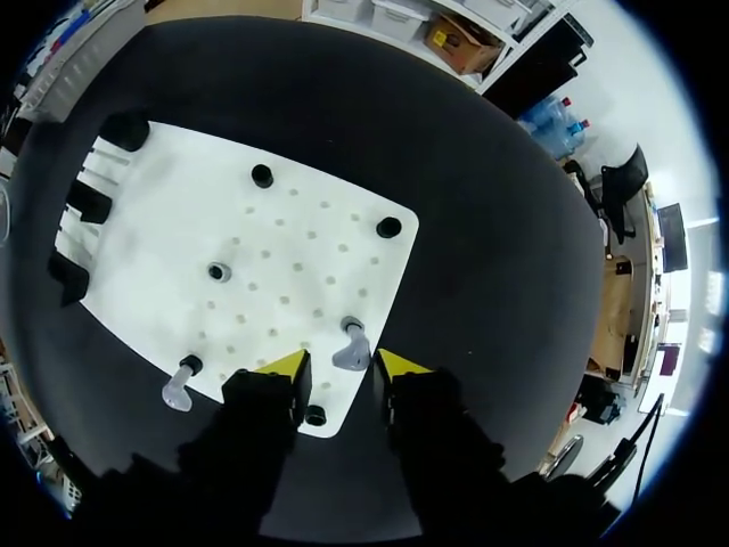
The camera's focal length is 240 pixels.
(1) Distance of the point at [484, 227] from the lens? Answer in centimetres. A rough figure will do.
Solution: 16 cm
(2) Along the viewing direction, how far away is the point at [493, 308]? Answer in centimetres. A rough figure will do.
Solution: 16 cm
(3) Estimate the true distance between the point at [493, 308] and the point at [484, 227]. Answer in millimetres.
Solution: 63 mm
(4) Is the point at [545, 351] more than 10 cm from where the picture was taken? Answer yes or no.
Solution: Yes
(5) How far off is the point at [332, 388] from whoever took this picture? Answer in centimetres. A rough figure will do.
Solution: 13 cm
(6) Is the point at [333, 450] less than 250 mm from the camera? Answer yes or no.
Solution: Yes
